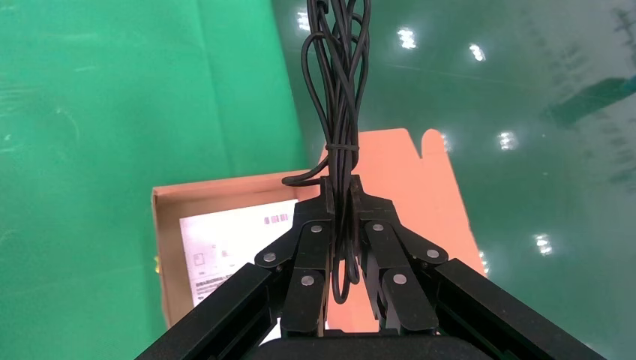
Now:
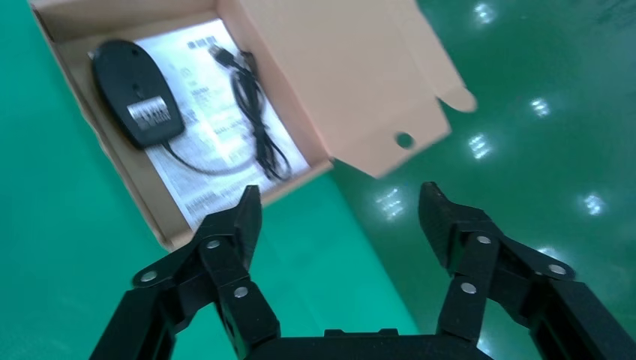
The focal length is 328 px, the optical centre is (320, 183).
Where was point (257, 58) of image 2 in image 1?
hidden
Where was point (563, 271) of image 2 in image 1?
on the gripper
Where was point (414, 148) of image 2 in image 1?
hidden
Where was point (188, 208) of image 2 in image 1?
out of view
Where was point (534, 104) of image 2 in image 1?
hidden
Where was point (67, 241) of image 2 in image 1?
out of view
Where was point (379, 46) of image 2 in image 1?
hidden
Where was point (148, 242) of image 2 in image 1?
out of view
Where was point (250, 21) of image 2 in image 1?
hidden
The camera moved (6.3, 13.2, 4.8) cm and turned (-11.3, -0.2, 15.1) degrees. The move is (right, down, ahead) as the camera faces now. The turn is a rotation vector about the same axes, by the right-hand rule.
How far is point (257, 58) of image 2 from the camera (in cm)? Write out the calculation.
In image 1: hidden, so can't triangulate
Depth by eye ≈ 38.2 cm
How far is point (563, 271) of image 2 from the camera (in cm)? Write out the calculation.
In image 1: it moves with the camera, so can't triangulate
Depth by eye ≈ 9.6 cm
